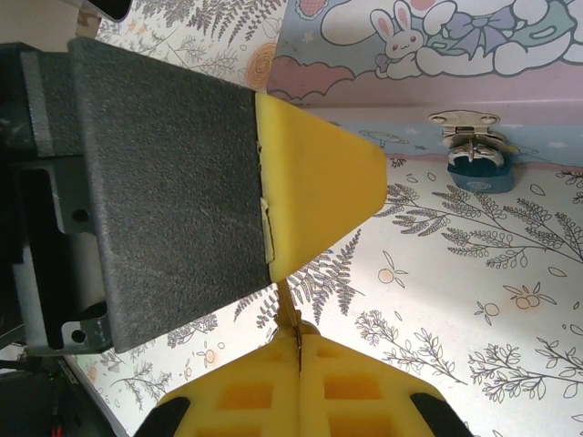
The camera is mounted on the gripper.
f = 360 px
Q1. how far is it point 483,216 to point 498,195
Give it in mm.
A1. 12 mm

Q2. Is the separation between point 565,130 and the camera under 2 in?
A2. no

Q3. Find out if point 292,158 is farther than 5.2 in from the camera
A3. no

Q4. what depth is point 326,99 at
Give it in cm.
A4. 14.3 cm

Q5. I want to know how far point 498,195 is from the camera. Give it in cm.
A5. 16.8 cm

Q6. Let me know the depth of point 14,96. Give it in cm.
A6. 6.8 cm

